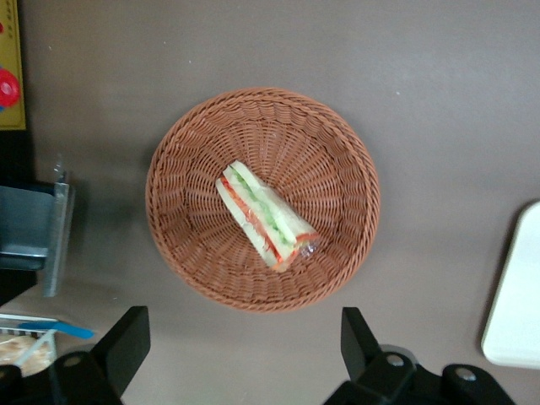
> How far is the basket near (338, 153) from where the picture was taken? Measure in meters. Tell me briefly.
The basket near (338, 153) sits 0.40 m from the camera.
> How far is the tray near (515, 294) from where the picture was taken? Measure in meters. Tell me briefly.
The tray near (515, 294) sits 0.48 m from the camera.
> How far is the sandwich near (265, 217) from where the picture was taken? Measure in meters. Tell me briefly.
The sandwich near (265, 217) sits 0.37 m from the camera.
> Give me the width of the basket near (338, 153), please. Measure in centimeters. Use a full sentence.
The width across the basket near (338, 153) works out to 29 cm.
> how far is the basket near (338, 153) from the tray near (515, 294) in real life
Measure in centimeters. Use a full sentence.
The actual distance between the tray near (515, 294) and the basket near (338, 153) is close to 35 cm.
